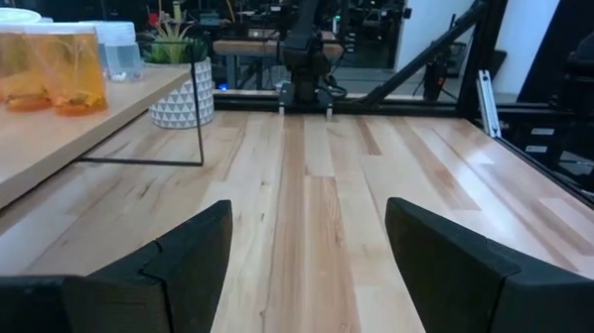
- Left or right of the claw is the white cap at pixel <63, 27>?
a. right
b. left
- b
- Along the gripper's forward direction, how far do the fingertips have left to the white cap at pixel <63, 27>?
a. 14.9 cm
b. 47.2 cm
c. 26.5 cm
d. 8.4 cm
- a
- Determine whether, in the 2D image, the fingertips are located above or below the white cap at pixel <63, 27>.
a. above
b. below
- b
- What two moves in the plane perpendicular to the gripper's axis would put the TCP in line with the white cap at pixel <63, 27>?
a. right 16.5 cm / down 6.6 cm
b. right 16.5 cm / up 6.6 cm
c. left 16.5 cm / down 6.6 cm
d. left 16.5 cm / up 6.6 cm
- d
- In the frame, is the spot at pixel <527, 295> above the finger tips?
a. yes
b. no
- b
